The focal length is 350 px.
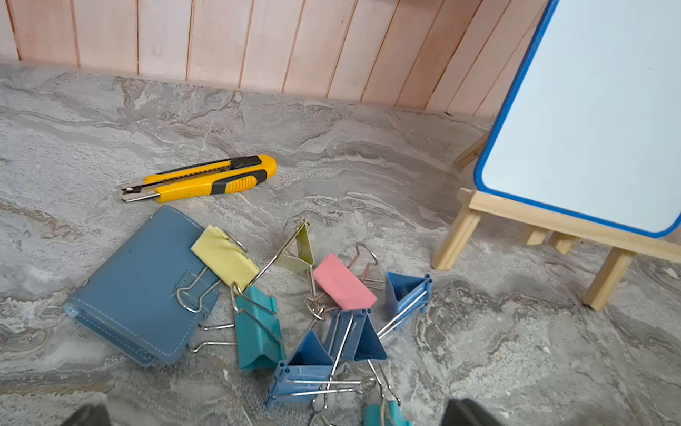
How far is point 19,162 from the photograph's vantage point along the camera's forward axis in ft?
0.86

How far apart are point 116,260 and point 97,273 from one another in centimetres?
1.5

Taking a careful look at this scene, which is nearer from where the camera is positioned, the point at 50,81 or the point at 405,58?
the point at 50,81

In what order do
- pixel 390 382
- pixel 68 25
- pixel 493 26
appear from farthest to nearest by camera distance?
1. pixel 493 26
2. pixel 68 25
3. pixel 390 382

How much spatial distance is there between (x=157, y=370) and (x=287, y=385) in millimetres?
85

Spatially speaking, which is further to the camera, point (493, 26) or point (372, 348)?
point (493, 26)

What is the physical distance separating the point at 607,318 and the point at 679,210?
11.9cm

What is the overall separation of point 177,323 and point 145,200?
0.403 feet

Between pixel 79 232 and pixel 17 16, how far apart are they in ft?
0.97

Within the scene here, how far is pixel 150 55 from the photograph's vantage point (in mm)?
428

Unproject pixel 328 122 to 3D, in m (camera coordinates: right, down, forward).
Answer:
(-0.021, -0.116, 0.490)

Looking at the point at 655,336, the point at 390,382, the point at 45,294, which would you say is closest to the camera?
the point at 45,294

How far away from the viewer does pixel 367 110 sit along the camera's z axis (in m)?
0.55

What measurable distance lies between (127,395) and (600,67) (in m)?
0.41

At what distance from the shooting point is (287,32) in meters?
0.49

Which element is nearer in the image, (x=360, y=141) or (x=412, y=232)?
(x=412, y=232)

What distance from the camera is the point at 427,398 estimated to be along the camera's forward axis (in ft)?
0.92

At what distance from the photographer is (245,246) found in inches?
11.81

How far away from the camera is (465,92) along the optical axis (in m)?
0.69

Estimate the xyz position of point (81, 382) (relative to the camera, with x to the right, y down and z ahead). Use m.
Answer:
(-0.156, 0.096, 0.189)

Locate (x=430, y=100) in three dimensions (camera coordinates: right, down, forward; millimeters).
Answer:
(151, -186, 668)

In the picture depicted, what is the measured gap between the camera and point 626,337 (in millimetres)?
423

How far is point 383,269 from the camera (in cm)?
34.8
